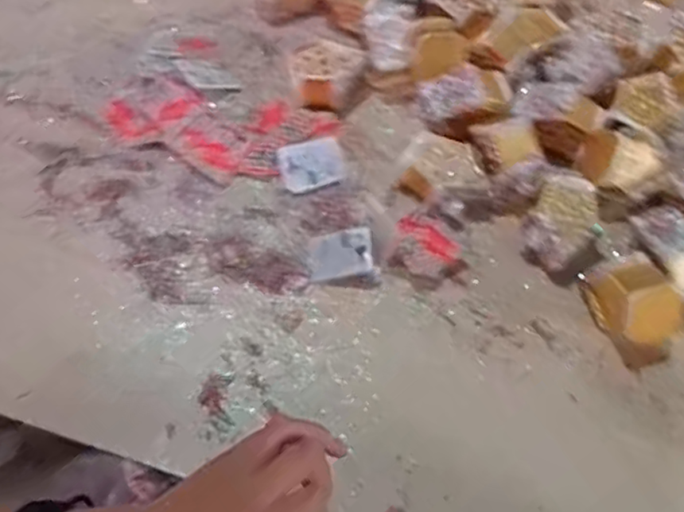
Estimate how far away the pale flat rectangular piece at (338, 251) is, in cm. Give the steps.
Opposite edges: (309, 257), (372, 257)
True size ≈ 5.8 cm
Size in the image = 372 − 309 = 63 px
Focal length ≈ 640 px
Distance = focal length × true size ÷ size in the image = 640 × 5.8 ÷ 63 = 58.9 cm
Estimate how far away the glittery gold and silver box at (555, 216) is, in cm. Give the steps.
Opposite edges: (560, 173), (560, 270)
True size ≈ 8.8 cm
Size in the image = 270 − 173 = 97 px
Distance = focal length × true size ÷ size in the image = 640 × 8.8 ÷ 97 = 58.1 cm
